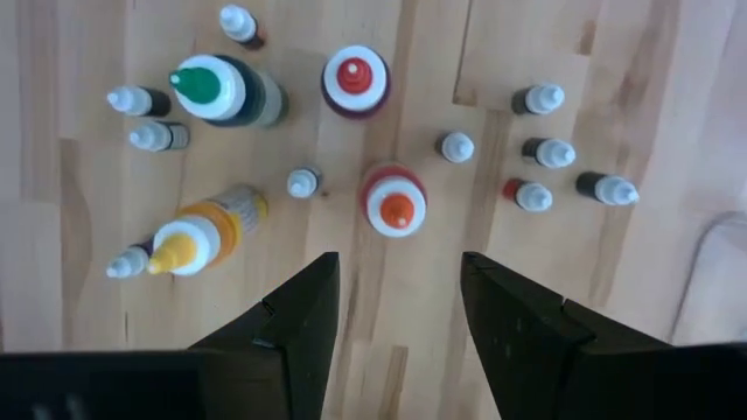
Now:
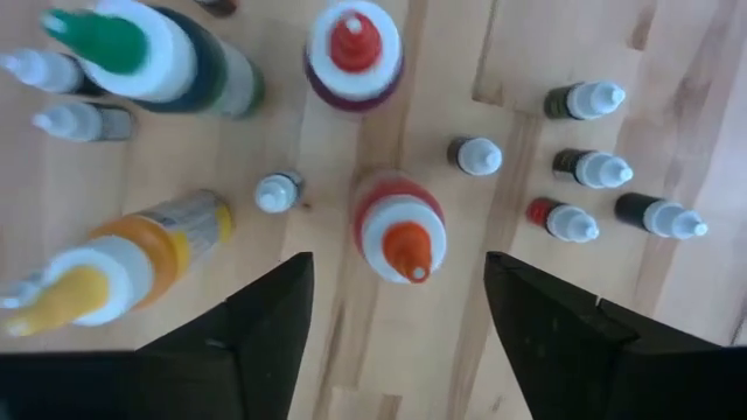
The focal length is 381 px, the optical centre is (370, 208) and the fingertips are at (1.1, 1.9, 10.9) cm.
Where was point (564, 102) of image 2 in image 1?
[523, 101]
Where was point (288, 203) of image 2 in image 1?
[311, 191]
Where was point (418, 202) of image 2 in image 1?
[410, 188]
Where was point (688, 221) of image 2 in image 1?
[624, 190]
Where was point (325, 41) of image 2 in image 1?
[333, 75]
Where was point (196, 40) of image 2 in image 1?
[245, 76]
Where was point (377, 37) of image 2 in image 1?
[369, 72]
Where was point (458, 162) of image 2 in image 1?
[442, 153]
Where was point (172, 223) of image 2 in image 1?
[228, 207]
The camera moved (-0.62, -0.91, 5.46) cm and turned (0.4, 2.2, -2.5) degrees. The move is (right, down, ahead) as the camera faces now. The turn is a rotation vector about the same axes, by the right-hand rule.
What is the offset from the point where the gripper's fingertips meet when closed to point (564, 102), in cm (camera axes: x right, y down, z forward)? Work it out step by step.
Same point in image 1: (523, 101)
Lens distortion: small
Corrected for the turn = (523, 101) rotated by (-0.4, -2.2, 2.5) degrees = (510, 112)
Shift in x = 510 − 564 = -54 px
Pixels from centre = 510 − 370 = 140 px
Depth = (focal length × move right − pixels from centre × move ahead) / shift = (381 × (-0.62) − 140 × 5.46) / (-54) = (-236.22 − 764.4) / (-54) = -1000.62 / (-54) = 18.5 cm
Right of the camera = (x − centre x) × depth / focal length = (564 − 370) × 18.5 / 381 = 9.4 cm
Down from the camera = (y − centre y) × depth / focal length = (102 − 208) × 18.5 / 381 = -5.1 cm
Offset = (right, down, depth) − fingertips = (9.4, -5.1, 18.5) − (1.1, 1.9, 10.9) = (8.3, -7.0, 7.6) cm
Between the fingers? no
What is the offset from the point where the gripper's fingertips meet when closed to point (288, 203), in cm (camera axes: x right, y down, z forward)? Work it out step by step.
Same point in image 1: (311, 191)
Lens distortion: small, but there's too little parallax to triangulate reliably
Estimated depth ≈ 17.5 cm
Right of the camera = (x − centre x) × depth / focal length = (288 − 370) × 17.5 / 381 = -3.8 cm
Down from the camera = (y − centre y) × depth / focal length = (203 − 208) × 17.5 / 381 = -0.2 cm
Offset = (right, down, depth) − fingertips = (-3.8, -0.2, 17.5) − (1.1, 1.9, 10.9) = (-4.9, -2.1, 6.6) cm
Between the fingers? no
